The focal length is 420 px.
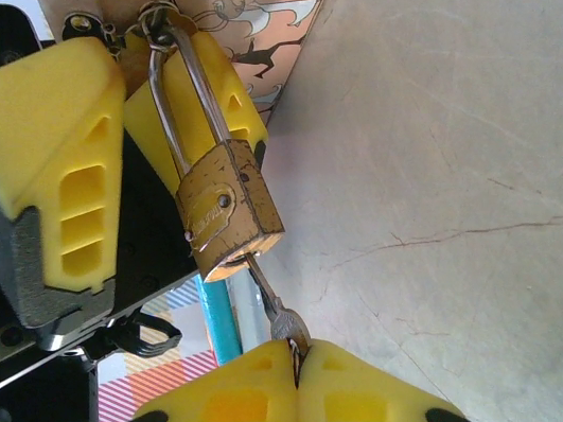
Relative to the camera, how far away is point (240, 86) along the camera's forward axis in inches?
4.69

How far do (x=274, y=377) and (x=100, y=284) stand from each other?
2.62 inches

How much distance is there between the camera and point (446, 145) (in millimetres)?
101

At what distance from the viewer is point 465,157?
96mm

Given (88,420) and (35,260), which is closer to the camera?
(35,260)

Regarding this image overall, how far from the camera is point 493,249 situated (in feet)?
0.307

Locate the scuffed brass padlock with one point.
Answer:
(228, 207)

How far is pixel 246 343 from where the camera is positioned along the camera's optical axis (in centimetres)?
47.6

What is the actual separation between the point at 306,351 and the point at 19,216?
66 millimetres

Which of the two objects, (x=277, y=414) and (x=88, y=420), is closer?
(x=277, y=414)

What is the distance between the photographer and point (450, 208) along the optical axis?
4.12 inches

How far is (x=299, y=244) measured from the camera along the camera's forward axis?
0.224 m

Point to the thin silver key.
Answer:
(268, 294)

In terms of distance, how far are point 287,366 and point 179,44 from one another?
8.8 cm

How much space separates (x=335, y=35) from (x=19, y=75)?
0.096 meters

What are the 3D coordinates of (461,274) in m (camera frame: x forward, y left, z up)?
(0.106, -0.046, -0.016)

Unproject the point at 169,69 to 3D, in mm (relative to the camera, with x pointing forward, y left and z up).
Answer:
(122, 33, 41)

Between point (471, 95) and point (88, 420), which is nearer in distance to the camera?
point (471, 95)

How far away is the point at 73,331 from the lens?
122mm

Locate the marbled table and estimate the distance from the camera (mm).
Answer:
[463, 164], 97 mm
